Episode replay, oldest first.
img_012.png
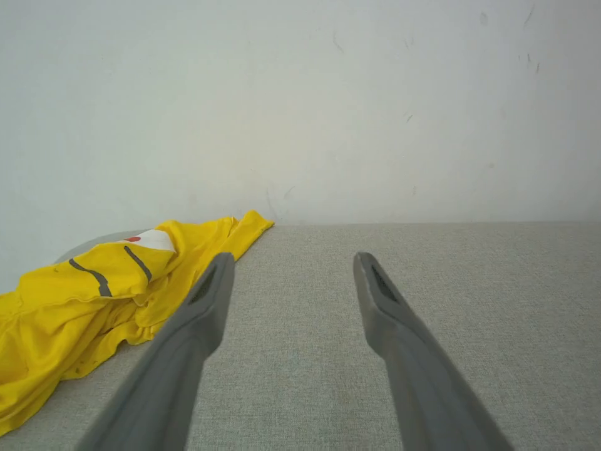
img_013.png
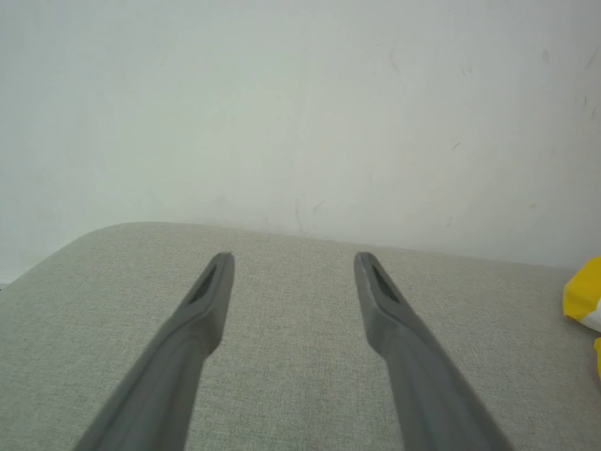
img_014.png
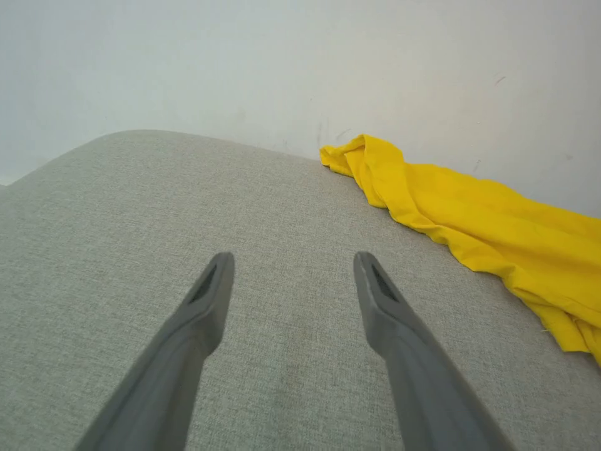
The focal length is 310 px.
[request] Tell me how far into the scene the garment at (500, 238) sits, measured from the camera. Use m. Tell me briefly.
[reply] I'd estimate 0.250 m.
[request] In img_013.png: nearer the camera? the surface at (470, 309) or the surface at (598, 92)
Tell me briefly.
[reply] The surface at (470, 309) is nearer.
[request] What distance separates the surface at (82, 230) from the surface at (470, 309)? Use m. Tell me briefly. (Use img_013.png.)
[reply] They're about 0.713 m apart.
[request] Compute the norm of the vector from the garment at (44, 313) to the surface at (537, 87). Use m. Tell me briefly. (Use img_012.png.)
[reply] Around 0.656 m.
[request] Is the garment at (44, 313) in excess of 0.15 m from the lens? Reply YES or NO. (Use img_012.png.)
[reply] YES
